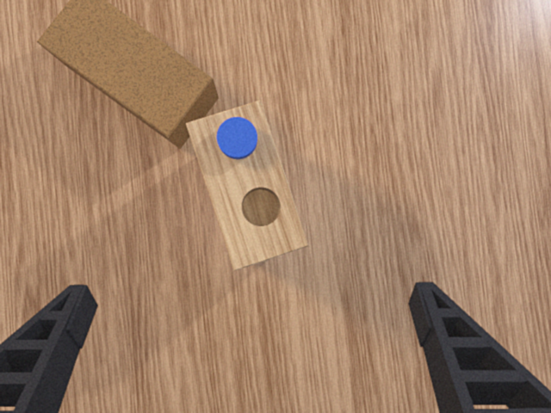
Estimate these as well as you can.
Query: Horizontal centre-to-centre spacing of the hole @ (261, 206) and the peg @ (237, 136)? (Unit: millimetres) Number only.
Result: 31
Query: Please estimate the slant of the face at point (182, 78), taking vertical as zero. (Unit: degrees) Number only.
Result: 90
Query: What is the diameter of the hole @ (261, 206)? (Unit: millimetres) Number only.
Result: 17
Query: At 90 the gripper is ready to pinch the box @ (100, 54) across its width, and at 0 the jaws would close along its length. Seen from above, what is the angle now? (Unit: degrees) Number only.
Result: 37
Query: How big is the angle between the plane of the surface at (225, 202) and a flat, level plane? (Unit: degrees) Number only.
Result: 0
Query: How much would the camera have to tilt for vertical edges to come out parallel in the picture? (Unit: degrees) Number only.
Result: 86
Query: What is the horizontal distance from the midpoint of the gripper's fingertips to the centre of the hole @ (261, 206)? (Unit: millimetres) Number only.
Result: 31
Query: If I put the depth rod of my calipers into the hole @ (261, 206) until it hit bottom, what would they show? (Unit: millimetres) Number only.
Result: 15
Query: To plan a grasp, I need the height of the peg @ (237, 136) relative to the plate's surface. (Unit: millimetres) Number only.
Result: 7
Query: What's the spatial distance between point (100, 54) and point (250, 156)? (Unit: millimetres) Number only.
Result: 104
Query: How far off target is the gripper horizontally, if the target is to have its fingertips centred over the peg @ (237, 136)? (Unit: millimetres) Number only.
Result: 60
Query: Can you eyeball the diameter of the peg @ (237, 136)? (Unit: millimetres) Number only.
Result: 17
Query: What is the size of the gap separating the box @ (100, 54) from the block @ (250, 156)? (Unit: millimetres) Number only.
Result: 13
